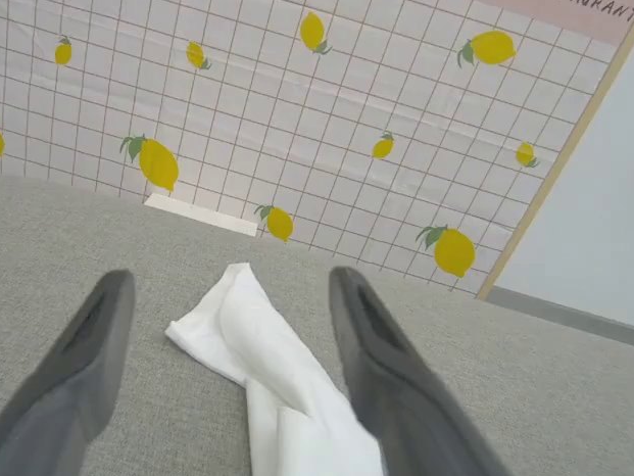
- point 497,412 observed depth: 32.3 cm
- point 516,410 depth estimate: 33.2 cm
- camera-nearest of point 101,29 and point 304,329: Point 304,329
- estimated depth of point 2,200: 35.9 cm
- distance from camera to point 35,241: 31.7 cm
